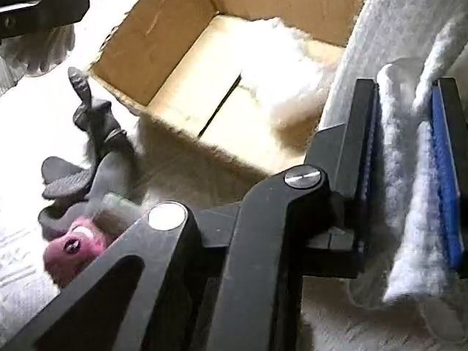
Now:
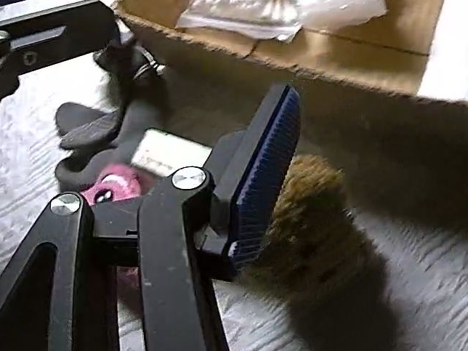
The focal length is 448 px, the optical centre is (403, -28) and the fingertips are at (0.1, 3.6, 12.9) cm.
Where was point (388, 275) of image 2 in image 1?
[316, 342]
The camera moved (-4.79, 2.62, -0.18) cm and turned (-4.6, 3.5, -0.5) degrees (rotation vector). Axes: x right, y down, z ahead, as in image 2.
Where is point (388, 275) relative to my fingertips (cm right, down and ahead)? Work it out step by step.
In image 1: (316, 342)
Lens distortion: too large to triangulate
Depth ~ 17.3 cm
Right of the camera ~ -0.7 cm
Down from the camera ~ 14.1 cm
From the fingertips = (right, down, depth) - fingertips = (-0.7, 14.1, 17.3) - (0.1, 3.6, 12.9) = (-0.8, 10.5, 4.4) cm
Between the fingers? no
